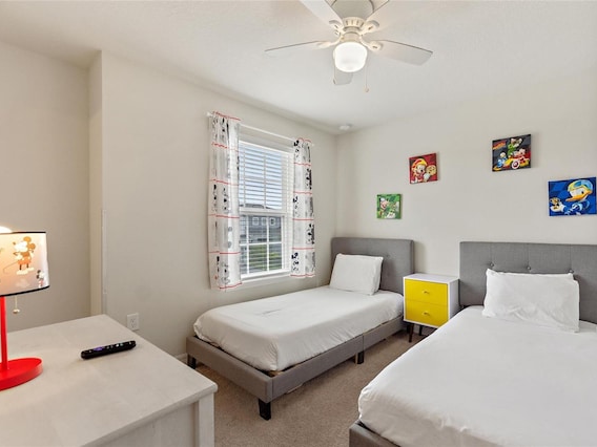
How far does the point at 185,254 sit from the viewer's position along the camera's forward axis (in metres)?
2.65

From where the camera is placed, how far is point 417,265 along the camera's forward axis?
328cm

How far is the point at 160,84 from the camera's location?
251cm

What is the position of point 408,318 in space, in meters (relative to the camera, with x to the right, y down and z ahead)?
(1.16, 1.00, 2.98)

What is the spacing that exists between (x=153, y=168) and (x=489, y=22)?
2634 millimetres

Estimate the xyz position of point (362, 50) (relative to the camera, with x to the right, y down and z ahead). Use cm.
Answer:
(37, -100, 166)

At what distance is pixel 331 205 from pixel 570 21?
282cm

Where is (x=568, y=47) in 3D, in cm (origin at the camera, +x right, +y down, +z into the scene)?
(195, -127, 199)

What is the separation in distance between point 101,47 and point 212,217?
4.92ft

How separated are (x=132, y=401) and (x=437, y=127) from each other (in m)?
3.44

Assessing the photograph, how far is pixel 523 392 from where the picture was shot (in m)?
1.23

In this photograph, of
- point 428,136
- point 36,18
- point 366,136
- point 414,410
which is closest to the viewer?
point 414,410

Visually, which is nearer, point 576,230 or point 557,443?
point 557,443

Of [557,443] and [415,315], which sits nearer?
[557,443]

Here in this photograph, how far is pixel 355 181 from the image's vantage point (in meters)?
3.91

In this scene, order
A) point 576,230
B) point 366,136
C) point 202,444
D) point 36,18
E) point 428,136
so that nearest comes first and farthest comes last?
point 202,444, point 36,18, point 576,230, point 428,136, point 366,136

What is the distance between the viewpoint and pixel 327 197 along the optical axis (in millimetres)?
3992

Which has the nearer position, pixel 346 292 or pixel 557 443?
pixel 557 443

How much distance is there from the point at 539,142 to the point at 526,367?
6.84ft

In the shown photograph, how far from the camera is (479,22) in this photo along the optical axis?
1.78 m

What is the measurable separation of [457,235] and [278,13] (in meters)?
2.60

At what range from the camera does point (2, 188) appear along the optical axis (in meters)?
2.12

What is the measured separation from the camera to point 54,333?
4.67ft
